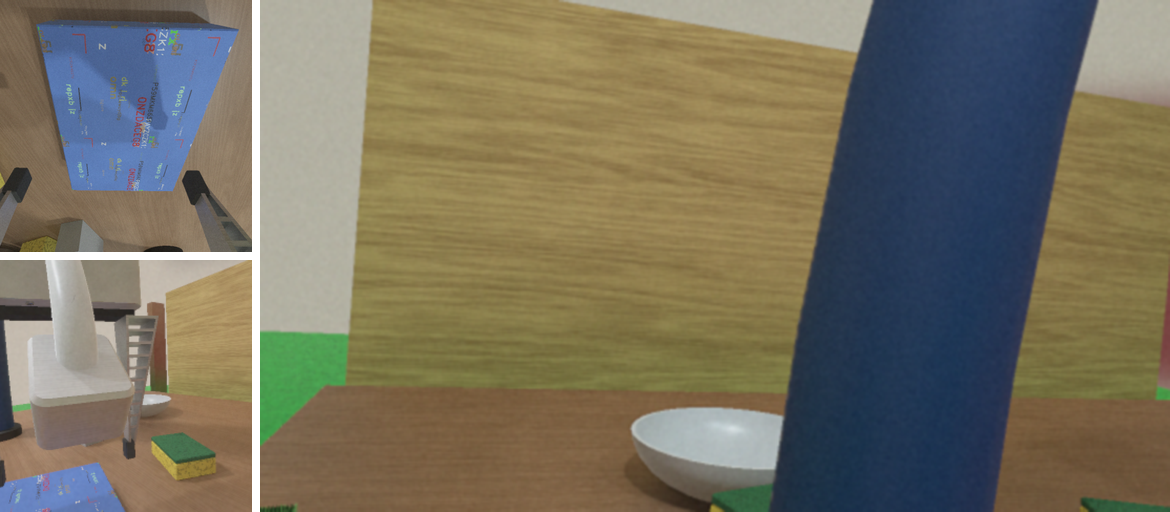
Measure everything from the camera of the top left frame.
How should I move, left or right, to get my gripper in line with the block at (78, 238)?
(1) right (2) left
2

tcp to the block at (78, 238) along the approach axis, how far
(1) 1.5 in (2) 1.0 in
1

